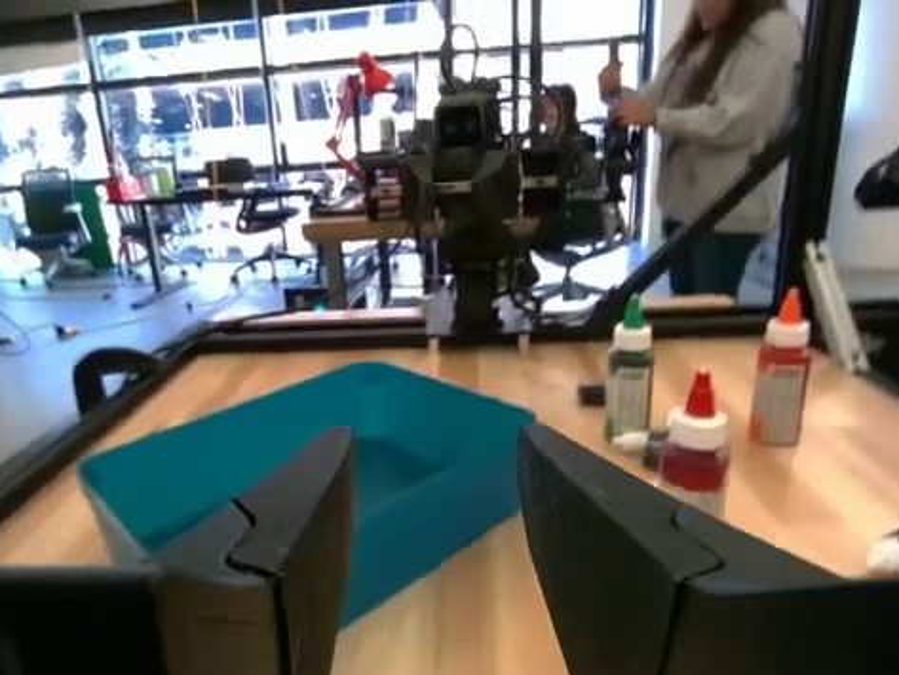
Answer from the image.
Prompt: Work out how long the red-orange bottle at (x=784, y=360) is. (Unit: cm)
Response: 12.2

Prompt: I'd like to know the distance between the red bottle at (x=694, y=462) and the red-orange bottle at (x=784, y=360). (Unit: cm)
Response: 19.6

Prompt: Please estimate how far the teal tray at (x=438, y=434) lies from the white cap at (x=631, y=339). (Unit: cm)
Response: 16.3

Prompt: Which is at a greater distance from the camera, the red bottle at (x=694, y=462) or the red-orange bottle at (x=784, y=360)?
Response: red-orange bottle

